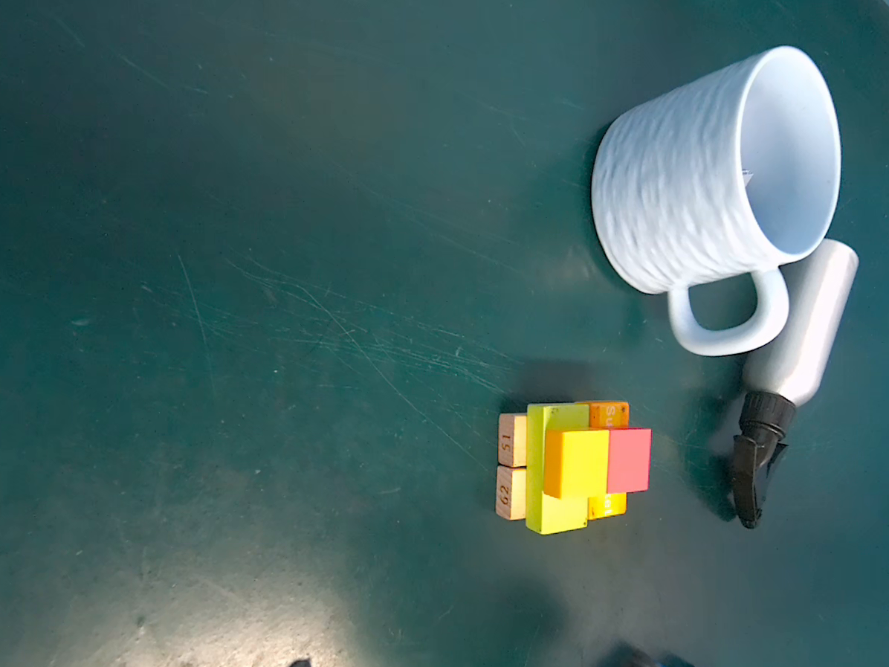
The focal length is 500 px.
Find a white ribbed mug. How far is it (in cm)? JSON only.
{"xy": [717, 162], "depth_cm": 22.1}
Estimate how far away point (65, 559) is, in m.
0.176
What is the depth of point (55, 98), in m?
0.167
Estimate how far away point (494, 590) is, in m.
0.269
